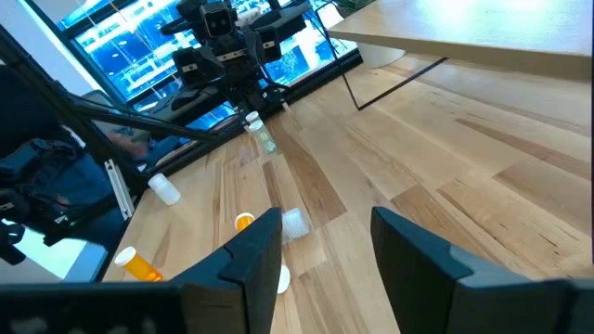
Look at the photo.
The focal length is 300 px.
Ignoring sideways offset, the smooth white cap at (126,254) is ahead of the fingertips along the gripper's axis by 8.8 inches.
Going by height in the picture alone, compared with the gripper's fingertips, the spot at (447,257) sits lower.
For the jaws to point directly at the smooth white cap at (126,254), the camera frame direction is down.
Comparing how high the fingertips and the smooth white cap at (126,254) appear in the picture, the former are higher.
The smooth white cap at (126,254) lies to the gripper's left.
